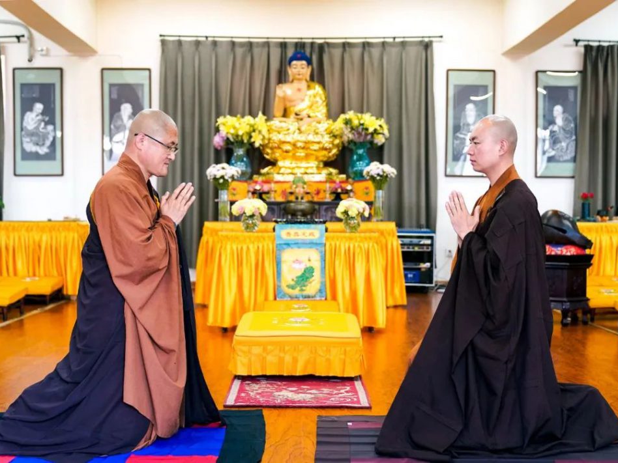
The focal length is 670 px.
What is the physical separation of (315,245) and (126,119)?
3.50 metres

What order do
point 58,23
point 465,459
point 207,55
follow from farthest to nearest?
point 207,55, point 58,23, point 465,459

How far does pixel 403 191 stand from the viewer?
7.37m

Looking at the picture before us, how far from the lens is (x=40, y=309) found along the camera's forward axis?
5916 mm

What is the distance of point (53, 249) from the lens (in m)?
6.32

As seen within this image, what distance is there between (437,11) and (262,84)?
2124 mm

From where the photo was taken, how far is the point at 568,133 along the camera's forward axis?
7.53 metres

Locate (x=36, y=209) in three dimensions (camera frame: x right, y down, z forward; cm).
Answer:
(-309, -25, 752)

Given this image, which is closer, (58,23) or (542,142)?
(58,23)

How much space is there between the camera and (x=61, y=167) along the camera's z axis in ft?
24.6

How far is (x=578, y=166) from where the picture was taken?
7.42 metres

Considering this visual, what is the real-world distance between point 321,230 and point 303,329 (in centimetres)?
142

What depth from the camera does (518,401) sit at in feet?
8.00

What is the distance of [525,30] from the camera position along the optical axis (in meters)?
6.64

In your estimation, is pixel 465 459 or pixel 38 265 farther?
pixel 38 265

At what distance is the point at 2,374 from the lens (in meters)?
3.75

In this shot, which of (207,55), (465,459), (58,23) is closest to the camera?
(465,459)

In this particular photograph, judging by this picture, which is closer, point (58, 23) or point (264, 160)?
point (58, 23)

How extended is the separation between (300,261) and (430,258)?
2.38m

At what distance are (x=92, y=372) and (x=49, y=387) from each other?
0.21 metres

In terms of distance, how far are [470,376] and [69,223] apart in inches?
192

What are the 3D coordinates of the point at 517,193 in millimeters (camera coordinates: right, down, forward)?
(760, -138, 2442)

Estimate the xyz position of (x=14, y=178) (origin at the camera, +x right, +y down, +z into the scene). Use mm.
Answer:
(-3338, -605, 7511)
